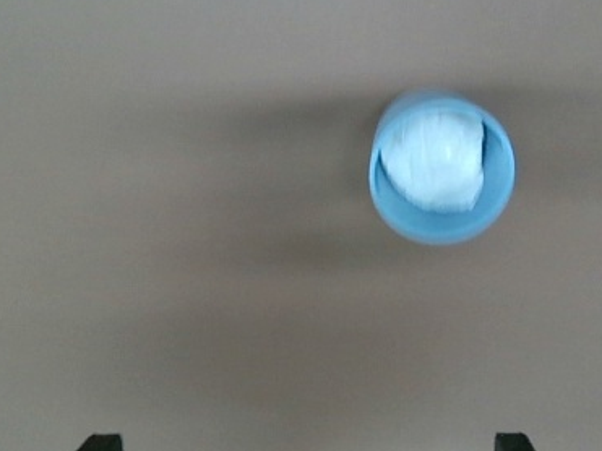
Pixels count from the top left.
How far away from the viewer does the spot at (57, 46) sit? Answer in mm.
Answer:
428mm or so.
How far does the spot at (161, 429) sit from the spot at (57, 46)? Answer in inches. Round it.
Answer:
~12in
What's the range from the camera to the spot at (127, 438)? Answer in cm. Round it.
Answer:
Somewhere near 55cm.
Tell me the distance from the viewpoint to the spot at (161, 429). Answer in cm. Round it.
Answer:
It's 54cm away.
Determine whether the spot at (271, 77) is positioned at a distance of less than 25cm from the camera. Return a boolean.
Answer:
false
